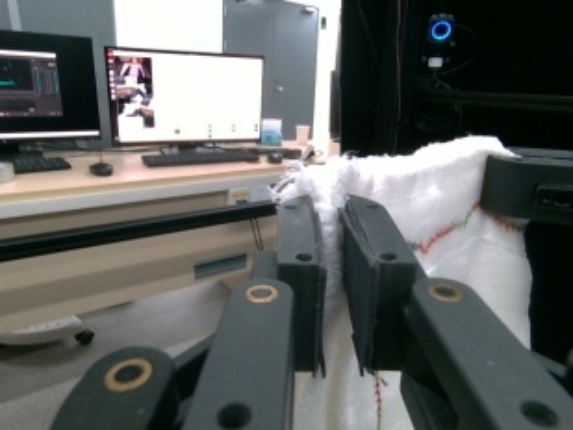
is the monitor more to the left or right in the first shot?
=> left
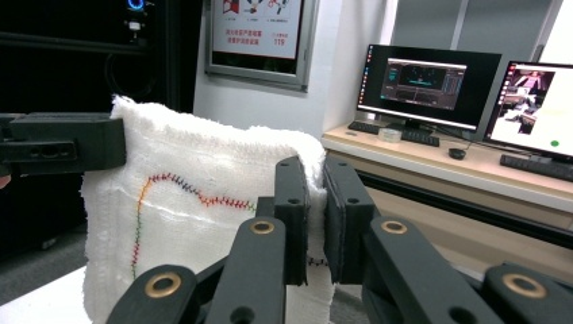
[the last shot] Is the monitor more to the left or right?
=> right
